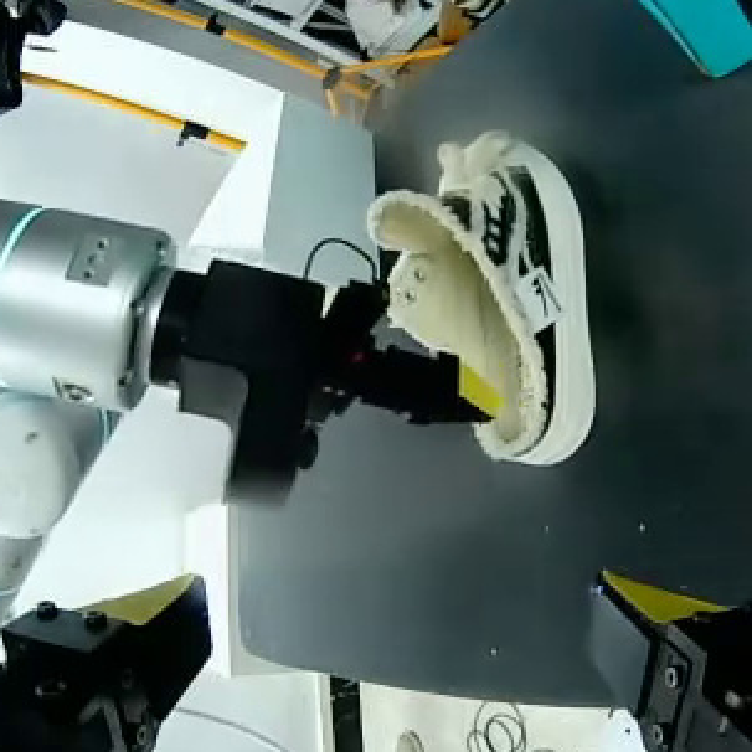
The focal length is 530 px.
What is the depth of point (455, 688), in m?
0.36
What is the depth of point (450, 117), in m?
0.52
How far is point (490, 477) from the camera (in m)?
0.38
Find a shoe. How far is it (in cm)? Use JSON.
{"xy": [490, 269], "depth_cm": 28.3}
